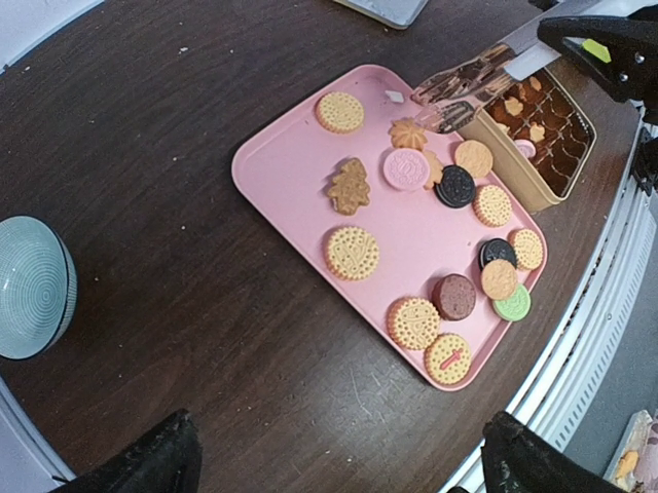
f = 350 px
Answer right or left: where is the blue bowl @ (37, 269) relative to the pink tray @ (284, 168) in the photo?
Left.
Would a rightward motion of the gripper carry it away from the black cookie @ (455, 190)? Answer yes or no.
No.
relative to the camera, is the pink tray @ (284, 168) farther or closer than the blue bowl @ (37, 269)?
Farther.
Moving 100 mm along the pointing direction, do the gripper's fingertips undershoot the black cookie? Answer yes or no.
Yes.
